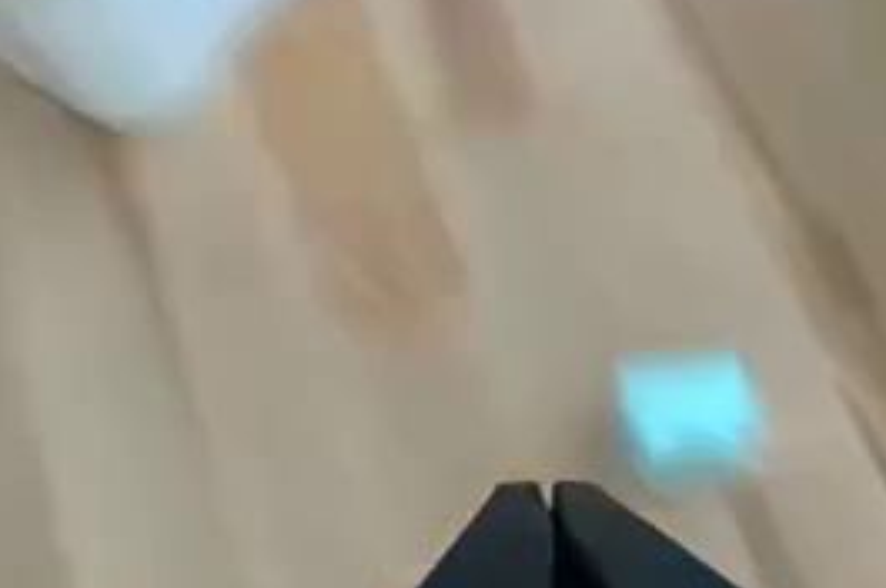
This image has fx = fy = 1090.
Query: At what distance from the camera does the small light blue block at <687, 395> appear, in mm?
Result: Its depth is about 279 millimetres.
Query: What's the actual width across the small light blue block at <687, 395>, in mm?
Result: It measures about 36 millimetres.
